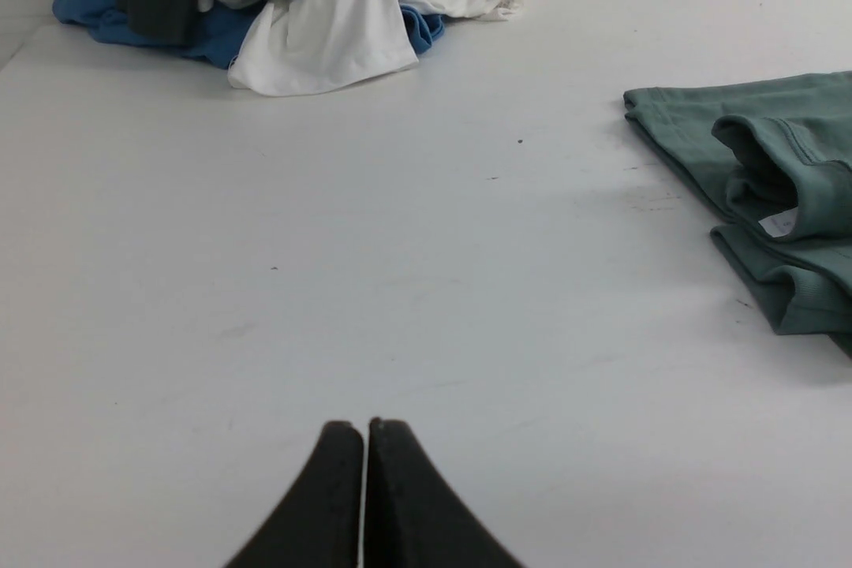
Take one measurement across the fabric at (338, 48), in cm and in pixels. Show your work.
True size ≈ 12.9 cm
Endpoints: (242, 48), (412, 48)
Apparent size = 412 − 242 = 170 px
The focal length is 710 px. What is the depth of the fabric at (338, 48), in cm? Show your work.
Distance = focal length × true size ÷ apparent size = 710 × 12.9 ÷ 170 = 53.9 cm
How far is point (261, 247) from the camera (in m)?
0.394
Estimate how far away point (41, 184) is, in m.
0.472
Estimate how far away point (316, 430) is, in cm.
29.1
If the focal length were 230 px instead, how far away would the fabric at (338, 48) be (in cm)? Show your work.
Distance = focal length × true size ÷ apparent size = 230 × 12.9 ÷ 170 = 17.5 cm
